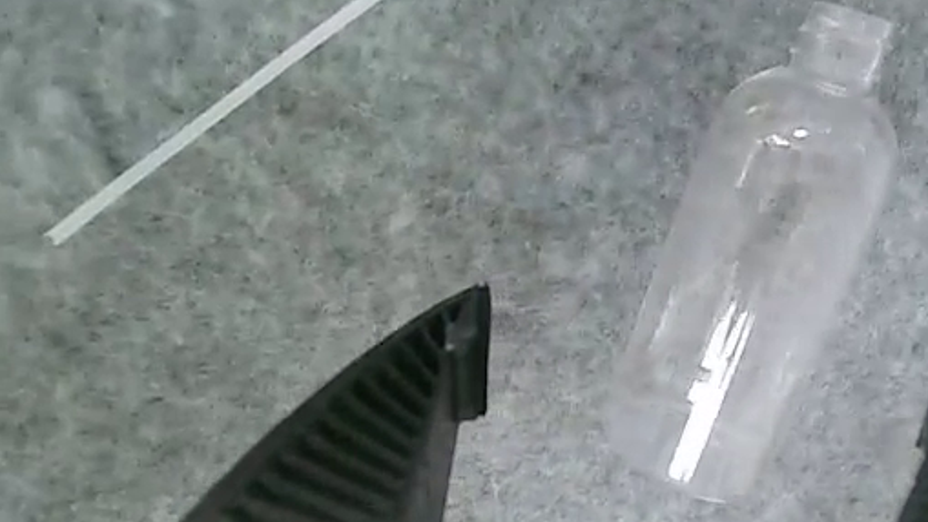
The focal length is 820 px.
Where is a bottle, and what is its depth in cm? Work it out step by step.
Position in the image: (795, 165)
Opposite edges: (668, 480), (858, 14)
Span in the image = √((858 - 668)² + (480 - 14)²) = 503 px
Physical span ≈ 13.7 cm
Distance from the camera = focal length × physical span / span in the image = 820 × 13.7 / 503 = 22.3 cm
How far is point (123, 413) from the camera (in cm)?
19.2
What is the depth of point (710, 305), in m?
0.22
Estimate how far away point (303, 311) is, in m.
0.19
